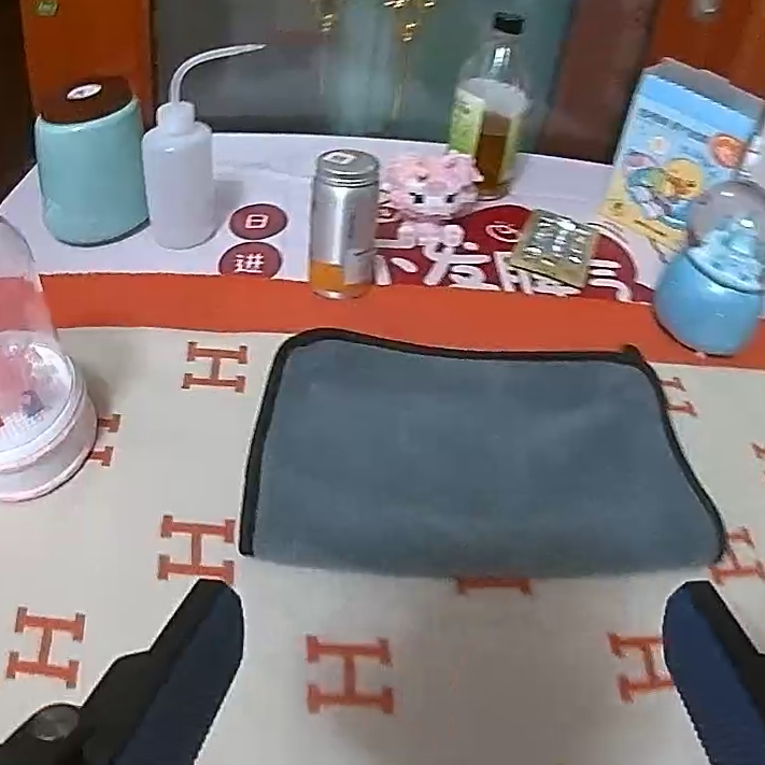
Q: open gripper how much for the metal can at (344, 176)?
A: From the image, the width of the metal can at (344, 176) is estimated at 5.0 cm.
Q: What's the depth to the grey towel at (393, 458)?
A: Seen from the camera, the grey towel at (393, 458) lies at a depth of 41.6 cm.
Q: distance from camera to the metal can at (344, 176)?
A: From the viewpoint of this photo, the metal can at (344, 176) is 45.8 cm away.
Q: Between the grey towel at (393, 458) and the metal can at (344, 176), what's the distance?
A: In the real scene, the grey towel at (393, 458) and the metal can at (344, 176) are separated by 21.0 cm, point to point.
